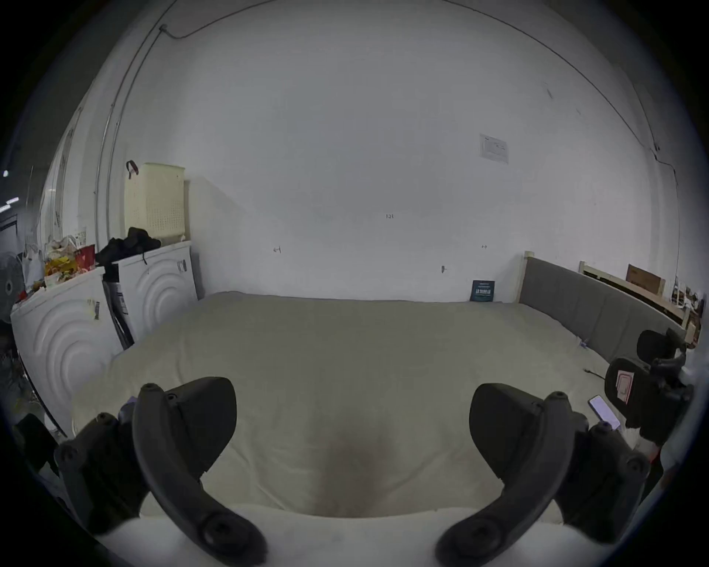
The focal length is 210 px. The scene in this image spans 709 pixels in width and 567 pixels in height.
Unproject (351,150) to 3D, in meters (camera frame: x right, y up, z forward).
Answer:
(-0.021, 0.731, 0.995)

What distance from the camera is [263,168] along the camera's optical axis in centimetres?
102.9

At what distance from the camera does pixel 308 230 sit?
113.1 centimetres

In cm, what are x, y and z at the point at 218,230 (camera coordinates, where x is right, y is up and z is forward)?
(-88.2, 35.1, 113.9)

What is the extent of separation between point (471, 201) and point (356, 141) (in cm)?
73.4

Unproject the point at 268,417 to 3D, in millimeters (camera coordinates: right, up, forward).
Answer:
(-200, -308, 395)

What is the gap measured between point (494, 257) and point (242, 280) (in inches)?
63.45

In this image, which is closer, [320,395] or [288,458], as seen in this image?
[288,458]

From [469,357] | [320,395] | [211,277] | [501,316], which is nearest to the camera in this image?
[320,395]

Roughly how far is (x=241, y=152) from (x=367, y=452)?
4.945 ft

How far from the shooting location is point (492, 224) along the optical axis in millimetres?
1072

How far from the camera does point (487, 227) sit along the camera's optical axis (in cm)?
107.8

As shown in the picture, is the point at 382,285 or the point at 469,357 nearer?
the point at 469,357

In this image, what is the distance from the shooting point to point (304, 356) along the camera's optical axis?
25.21 inches

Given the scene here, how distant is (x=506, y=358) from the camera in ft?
1.924

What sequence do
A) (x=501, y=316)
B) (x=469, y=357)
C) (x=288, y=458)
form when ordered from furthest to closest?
(x=501, y=316)
(x=469, y=357)
(x=288, y=458)

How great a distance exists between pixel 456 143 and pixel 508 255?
77.0 centimetres

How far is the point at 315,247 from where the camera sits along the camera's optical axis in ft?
3.792

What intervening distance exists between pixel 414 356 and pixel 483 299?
855 millimetres

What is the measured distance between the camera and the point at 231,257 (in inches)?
46.78

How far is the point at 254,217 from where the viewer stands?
1115mm

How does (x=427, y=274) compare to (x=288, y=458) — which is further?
(x=427, y=274)

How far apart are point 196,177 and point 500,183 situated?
1975 millimetres
